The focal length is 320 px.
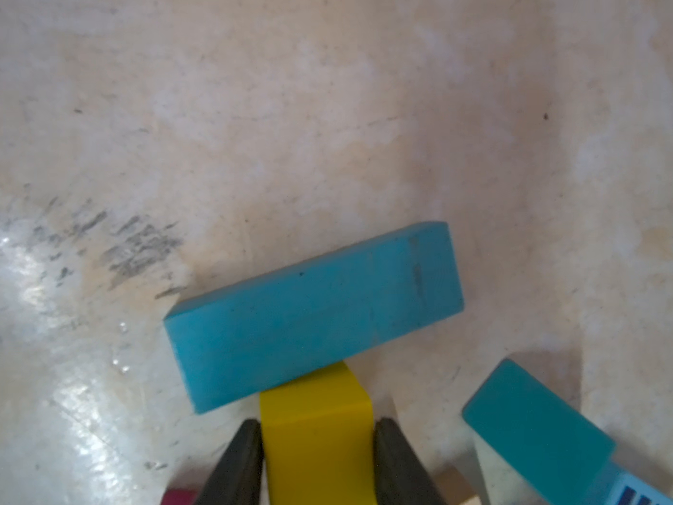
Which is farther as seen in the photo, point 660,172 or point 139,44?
point 660,172

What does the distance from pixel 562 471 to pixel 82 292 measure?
166 millimetres

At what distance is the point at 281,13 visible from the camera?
0.099 m

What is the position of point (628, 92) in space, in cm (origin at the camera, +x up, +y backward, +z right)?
(6.1, -14.0, 11.9)

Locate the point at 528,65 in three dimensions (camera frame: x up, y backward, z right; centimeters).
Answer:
(6.5, -12.5, 7.1)

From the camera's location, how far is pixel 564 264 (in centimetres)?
13.9

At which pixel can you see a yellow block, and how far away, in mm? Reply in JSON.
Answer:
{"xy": [316, 447], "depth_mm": 83}

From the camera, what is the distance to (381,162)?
4.45 inches

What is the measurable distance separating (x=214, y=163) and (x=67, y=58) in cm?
4.6

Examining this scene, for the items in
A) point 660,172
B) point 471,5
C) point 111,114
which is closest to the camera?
point 111,114

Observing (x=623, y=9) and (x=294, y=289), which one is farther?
(x=623, y=9)

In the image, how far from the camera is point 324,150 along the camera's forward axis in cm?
10.7

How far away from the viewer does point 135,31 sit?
3.50 inches

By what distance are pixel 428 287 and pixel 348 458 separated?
0.170 ft

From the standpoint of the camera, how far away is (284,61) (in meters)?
0.101

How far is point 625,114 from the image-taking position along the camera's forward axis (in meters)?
0.140

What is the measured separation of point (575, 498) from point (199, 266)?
143 mm

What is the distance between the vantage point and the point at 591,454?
0.383ft

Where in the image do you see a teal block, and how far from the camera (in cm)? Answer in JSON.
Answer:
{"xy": [314, 312], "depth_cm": 9.7}
